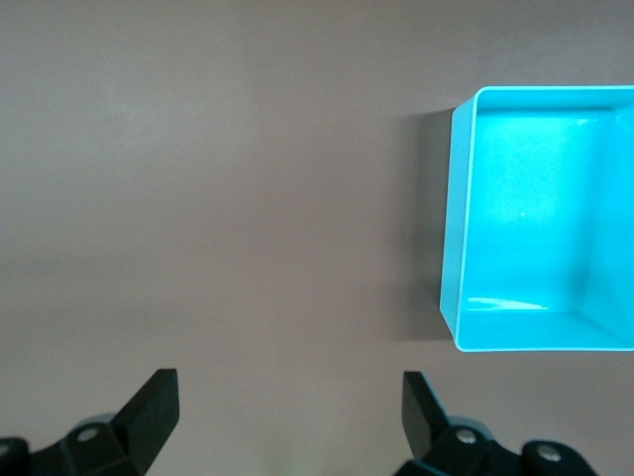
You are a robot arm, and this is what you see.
Seen from the camera, the bin @ 450,248 lies at a depth of 47.7 cm.
The spot at 245,437 sits 57.3 cm from the camera.
The spot at 53,349 has a depth from the camera of 54.2 cm.
